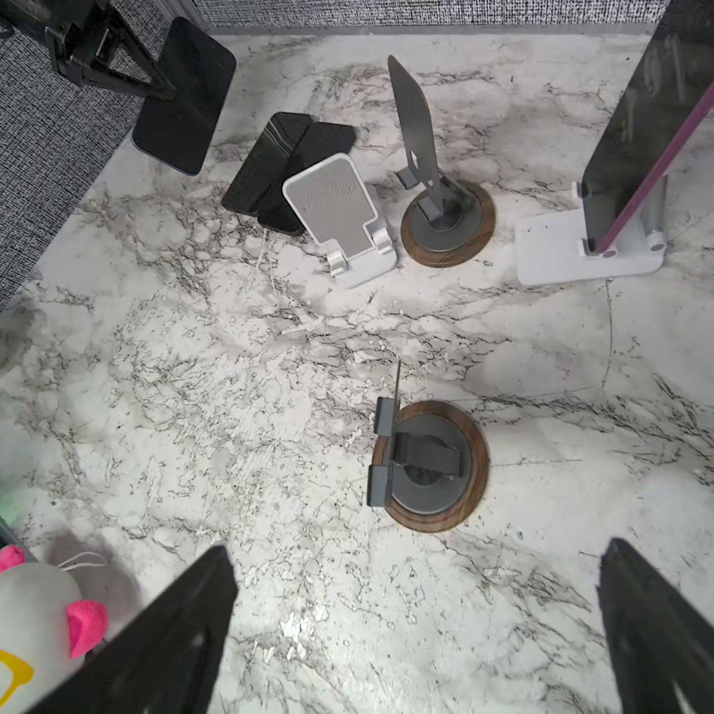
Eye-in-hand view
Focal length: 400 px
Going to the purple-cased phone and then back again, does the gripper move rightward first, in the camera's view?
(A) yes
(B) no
A
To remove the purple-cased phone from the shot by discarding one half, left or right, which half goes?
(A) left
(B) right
B
